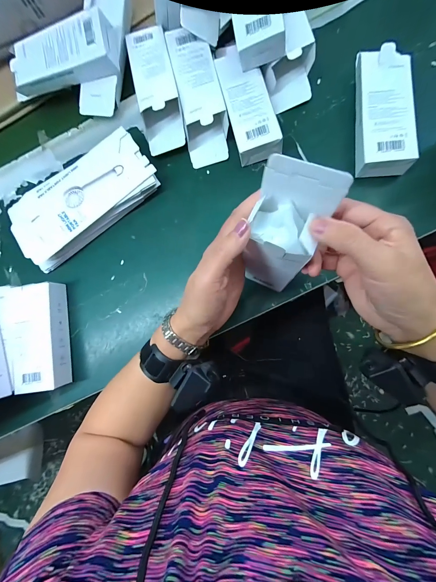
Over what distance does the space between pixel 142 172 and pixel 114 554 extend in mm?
417

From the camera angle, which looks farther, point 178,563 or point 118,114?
point 118,114

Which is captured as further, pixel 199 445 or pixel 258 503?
pixel 199 445

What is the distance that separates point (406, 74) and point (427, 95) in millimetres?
70

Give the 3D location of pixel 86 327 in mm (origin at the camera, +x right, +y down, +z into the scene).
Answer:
(-218, 61, 396)

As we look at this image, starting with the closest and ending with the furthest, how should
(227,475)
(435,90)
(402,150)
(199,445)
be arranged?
(227,475)
(199,445)
(402,150)
(435,90)

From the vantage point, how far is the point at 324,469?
200 mm

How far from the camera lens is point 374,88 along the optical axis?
0.34m

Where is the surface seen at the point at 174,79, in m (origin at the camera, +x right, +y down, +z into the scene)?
(-0.068, -0.330, 0.374)

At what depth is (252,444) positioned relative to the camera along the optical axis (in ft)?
0.71

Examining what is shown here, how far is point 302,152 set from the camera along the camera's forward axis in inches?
14.93

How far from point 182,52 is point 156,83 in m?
0.07

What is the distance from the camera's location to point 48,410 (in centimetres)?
38.6

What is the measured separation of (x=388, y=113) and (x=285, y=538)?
0.48 meters

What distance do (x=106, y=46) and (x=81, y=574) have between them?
582mm

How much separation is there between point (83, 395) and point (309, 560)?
1.207 feet

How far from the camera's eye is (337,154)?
0.37 m

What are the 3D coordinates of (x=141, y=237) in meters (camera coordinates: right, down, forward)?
(-0.128, -0.089, 0.403)

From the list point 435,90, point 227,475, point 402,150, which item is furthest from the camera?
point 435,90

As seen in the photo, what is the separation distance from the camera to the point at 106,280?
39.9cm

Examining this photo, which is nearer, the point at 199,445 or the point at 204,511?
the point at 204,511

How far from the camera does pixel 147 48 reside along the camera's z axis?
1.280 ft

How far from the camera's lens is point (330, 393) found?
1.402ft
